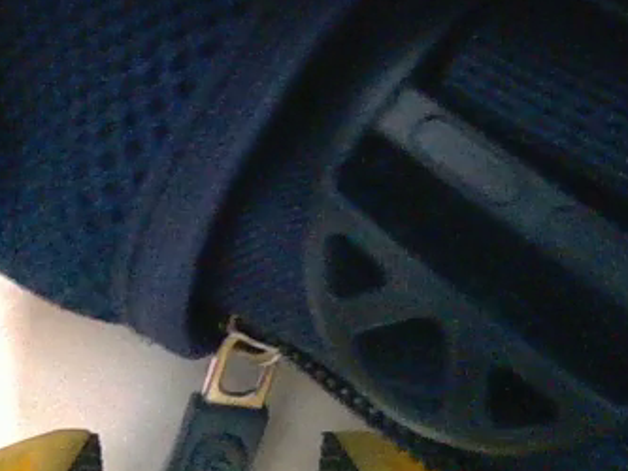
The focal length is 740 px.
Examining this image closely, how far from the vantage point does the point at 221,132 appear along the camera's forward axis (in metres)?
0.065

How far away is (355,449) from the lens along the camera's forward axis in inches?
3.39

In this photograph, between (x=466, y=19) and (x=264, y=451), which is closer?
(x=466, y=19)

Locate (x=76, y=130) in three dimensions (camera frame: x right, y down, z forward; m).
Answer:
(-0.023, -0.010, 0.070)

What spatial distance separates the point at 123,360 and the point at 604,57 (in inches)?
3.15

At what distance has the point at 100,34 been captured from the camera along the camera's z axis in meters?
0.067

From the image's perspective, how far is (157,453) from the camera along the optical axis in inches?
4.30

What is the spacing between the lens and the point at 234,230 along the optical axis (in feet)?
0.226

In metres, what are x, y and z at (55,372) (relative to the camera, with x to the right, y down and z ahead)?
(-0.040, 0.021, 0.111)

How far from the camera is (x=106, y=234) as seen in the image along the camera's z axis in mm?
72

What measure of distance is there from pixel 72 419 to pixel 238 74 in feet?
0.230

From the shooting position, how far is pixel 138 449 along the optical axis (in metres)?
0.110

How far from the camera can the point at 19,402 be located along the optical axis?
0.367ft

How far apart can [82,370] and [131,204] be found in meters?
0.050

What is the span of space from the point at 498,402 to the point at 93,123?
0.043 metres

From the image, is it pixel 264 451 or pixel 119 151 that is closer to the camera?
pixel 119 151

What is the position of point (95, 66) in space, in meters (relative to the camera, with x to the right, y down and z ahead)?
(-0.021, -0.016, 0.068)

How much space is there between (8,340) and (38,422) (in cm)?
1.4

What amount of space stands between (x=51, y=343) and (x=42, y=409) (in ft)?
0.034

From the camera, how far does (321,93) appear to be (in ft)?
0.204

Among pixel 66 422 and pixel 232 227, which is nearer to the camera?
pixel 232 227
